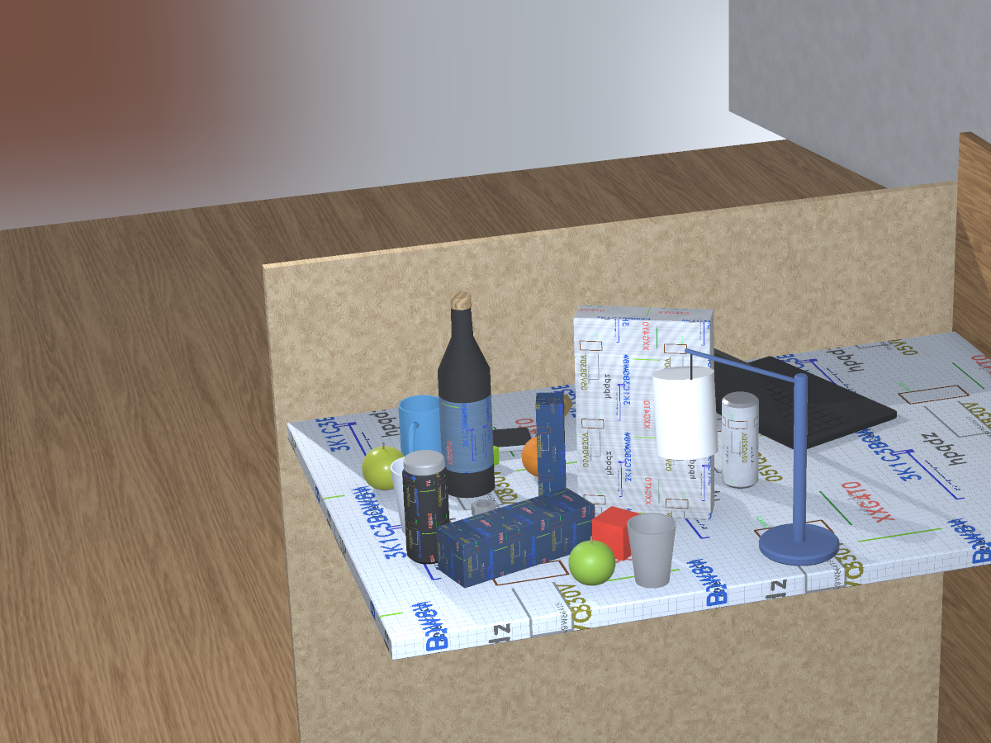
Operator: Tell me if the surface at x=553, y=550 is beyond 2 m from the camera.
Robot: yes
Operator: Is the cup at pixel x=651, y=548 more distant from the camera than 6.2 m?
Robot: no
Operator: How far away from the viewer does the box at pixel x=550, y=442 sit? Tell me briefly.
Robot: The box at pixel x=550, y=442 lies at roughly 3.40 m from the camera.
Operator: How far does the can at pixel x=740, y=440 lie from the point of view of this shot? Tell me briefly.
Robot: Measured from the camera, the can at pixel x=740, y=440 is 3.51 m away.
